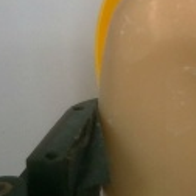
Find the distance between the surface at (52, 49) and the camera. I'd say 20.4cm.
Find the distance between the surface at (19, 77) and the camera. I'd say 20.2cm.
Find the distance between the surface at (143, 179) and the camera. I'd say 8.2cm.
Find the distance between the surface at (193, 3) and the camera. I'd say 7.3cm.
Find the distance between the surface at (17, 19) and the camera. I'd say 20.7cm.
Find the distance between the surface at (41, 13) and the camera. I'd say 20.7cm.
